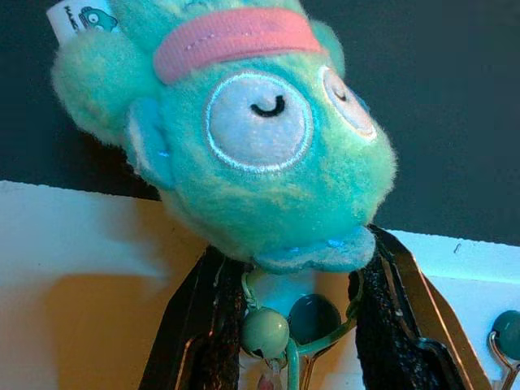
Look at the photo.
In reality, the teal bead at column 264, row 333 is 13mm wide.
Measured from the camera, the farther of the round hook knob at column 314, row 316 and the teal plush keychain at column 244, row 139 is the round hook knob.
